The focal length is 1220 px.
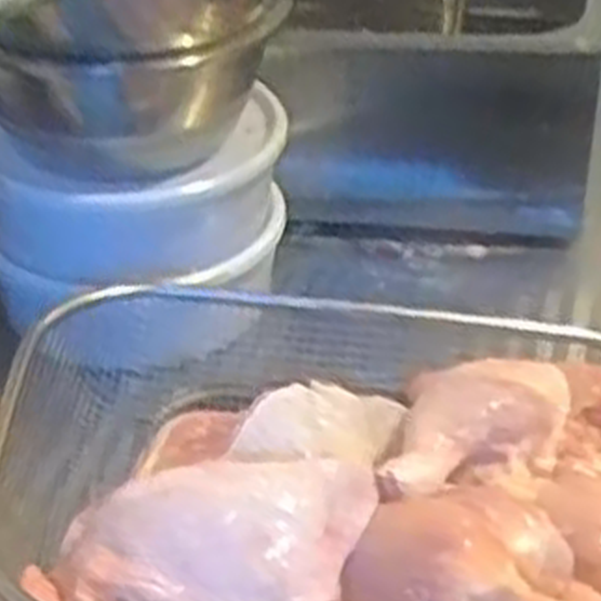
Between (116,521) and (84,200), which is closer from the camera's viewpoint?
(116,521)

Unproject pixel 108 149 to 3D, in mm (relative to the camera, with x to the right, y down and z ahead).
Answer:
(-116, -91, 740)

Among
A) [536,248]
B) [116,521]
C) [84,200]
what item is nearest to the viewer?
[116,521]

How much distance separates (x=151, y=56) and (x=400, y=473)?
0.299 m

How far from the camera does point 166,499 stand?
20.40 inches

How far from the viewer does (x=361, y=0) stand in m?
1.029

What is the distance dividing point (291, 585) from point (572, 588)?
0.134 metres

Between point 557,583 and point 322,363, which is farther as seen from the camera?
point 322,363

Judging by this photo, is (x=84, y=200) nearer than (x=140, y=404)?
No

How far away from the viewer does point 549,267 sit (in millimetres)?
902

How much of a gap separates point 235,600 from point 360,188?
1.658 feet

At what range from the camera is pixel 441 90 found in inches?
37.83

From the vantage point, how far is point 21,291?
817 mm

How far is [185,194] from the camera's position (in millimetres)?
767

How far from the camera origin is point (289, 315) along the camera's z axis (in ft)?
2.314

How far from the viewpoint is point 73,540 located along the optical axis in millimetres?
539

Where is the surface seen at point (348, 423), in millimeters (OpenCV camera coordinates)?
(25, 63, 628)

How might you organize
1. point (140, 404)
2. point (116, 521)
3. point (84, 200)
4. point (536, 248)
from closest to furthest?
point (116, 521) → point (140, 404) → point (84, 200) → point (536, 248)

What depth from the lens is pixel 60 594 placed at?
52.7 cm

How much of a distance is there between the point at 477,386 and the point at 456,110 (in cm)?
40.8

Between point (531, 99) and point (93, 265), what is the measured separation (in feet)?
1.160

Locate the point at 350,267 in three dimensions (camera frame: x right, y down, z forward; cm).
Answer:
(3.7, -2.4, 93.7)

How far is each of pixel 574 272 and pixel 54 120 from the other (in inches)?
15.29
